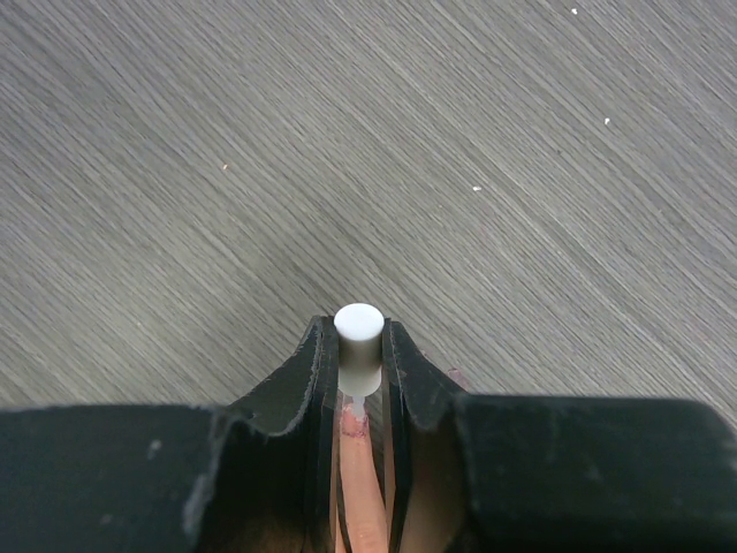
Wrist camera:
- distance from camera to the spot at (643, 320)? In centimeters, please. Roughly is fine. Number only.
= 21
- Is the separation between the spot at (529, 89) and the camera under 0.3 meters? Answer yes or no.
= Yes.
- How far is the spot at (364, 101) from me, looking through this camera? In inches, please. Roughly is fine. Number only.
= 8
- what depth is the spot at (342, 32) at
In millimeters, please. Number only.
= 206
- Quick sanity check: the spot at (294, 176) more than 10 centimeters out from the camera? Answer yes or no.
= Yes.
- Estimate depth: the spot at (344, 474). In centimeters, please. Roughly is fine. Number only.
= 18
